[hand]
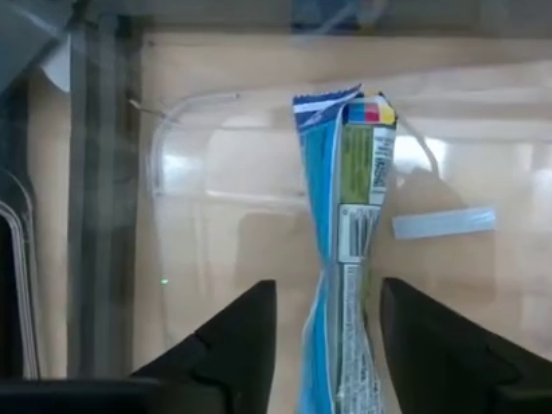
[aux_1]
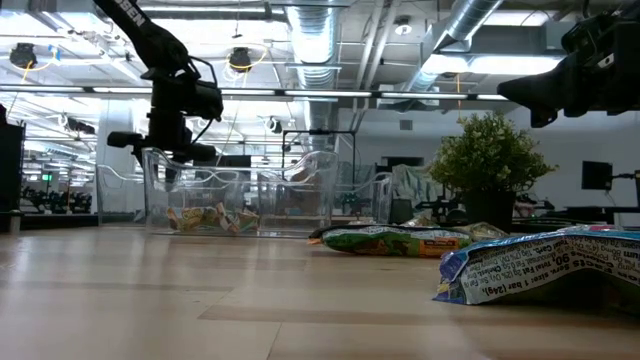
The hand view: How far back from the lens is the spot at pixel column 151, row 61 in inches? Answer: 7.3 inches
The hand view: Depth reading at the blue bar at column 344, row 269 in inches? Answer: 5.6 inches
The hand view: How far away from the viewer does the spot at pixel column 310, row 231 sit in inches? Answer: 7.0 inches
